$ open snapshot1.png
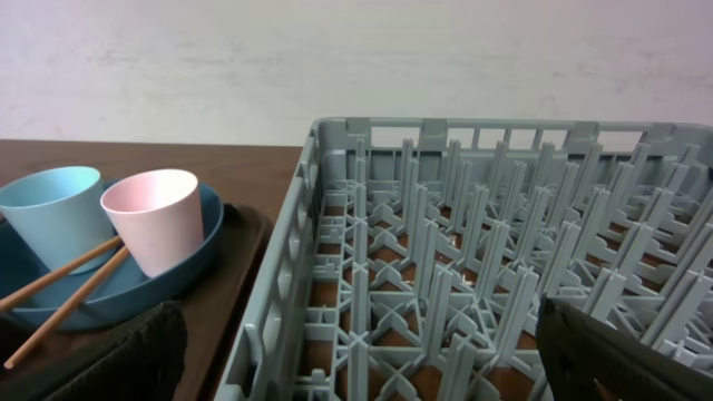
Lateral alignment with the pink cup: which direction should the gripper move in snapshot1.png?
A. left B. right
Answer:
A.
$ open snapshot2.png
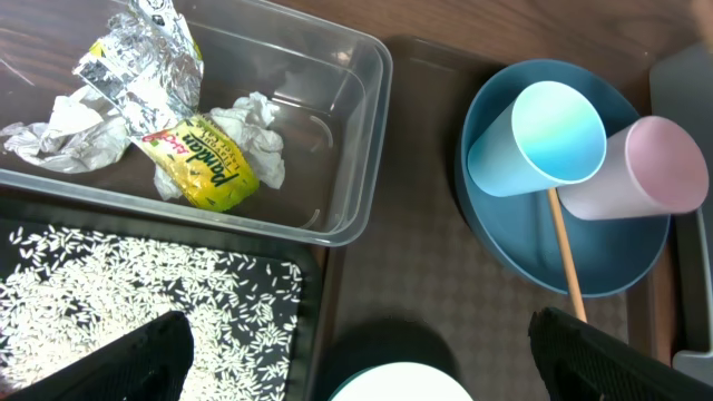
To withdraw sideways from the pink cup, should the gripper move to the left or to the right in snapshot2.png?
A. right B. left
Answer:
B.
